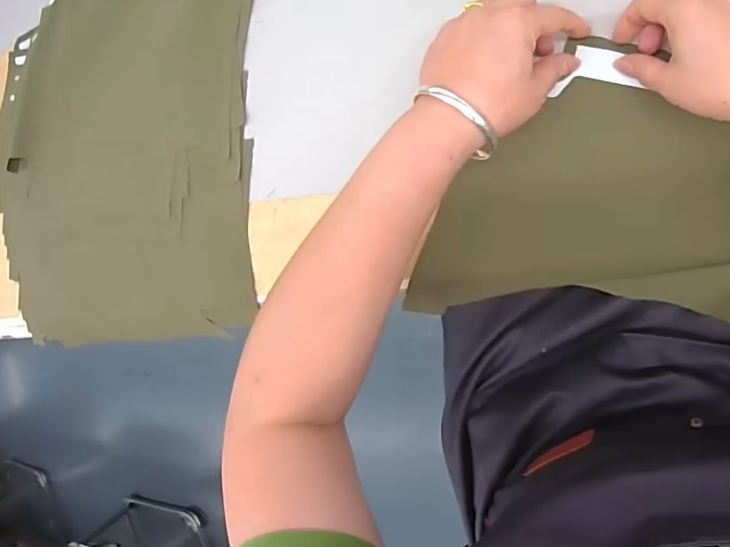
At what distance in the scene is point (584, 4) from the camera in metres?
0.327

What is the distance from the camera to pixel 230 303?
1.465ft

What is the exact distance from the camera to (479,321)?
19.78 inches

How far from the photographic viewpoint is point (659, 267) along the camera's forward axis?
12.94 inches

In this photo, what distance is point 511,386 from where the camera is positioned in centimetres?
45.1

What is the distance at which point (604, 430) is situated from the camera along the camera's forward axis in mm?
392

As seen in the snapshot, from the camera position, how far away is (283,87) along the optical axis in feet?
1.380

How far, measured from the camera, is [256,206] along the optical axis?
0.433 meters
